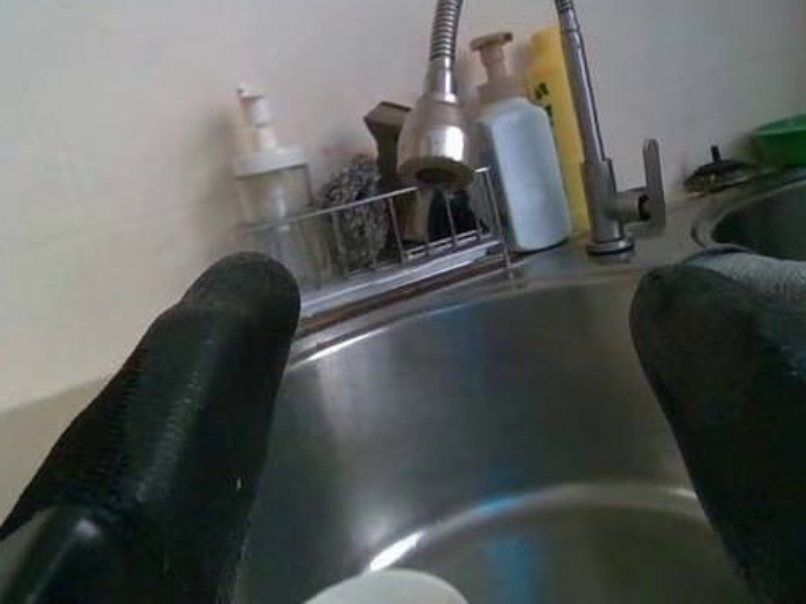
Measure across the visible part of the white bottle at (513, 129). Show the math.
Real span: about 19.1 cm
Edge pixels: (491, 34), (541, 248)
Span in the image = sqrt((541 - 491)^2 + (248 - 34)^2) = 220 px
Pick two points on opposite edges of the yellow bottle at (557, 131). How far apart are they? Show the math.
Real span: about 18.8 cm
Edge pixels: (537, 33), (578, 232)
Span in the image = sqrt((578 - 537)^2 + (232 - 33)^2) = 203 px
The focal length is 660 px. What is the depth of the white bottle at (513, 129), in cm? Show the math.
Depth = focal length * real span / span in the image = 660 * 19.1 / 220 = 57.3 cm
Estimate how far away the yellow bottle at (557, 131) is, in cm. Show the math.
Depth = focal length * real span / span in the image = 660 * 18.8 / 203 = 61.1 cm
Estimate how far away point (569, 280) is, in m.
0.503
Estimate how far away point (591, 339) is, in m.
0.488
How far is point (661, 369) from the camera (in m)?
0.094
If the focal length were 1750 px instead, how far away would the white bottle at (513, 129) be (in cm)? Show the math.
Depth = focal length * real span / span in the image = 1750 * 19.1 / 220 = 151.9 cm
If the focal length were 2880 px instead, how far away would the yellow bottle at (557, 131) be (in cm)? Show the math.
Depth = focal length * real span / span in the image = 2880 * 18.8 / 203 = 266.7 cm
